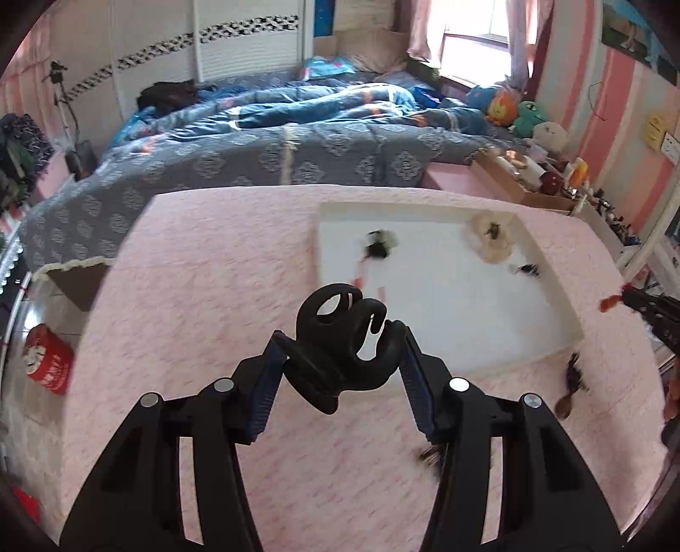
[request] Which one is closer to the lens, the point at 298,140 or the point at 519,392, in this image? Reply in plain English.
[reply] Comparing the point at 298,140 with the point at 519,392, the nearer to the camera is the point at 519,392.
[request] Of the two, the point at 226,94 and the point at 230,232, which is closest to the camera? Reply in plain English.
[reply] Between the point at 226,94 and the point at 230,232, the lens is nearest to the point at 230,232.
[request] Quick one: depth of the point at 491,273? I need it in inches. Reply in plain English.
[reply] In camera coordinates, the point at 491,273 has a depth of 12.5 in.
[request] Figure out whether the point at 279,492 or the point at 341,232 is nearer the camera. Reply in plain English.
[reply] Comparing the point at 341,232 and the point at 279,492, the smaller distance from the camera belongs to the point at 279,492.
